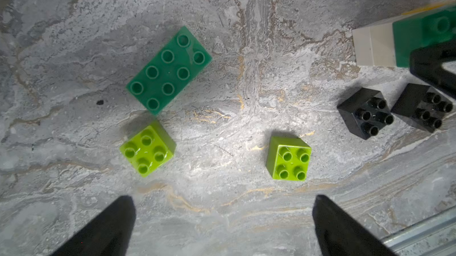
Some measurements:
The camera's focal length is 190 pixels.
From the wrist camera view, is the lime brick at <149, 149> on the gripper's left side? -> yes
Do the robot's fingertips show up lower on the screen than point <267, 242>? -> No.
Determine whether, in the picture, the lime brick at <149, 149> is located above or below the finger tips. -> Above.
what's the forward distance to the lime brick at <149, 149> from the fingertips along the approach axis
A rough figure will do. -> Approx. 6 cm.
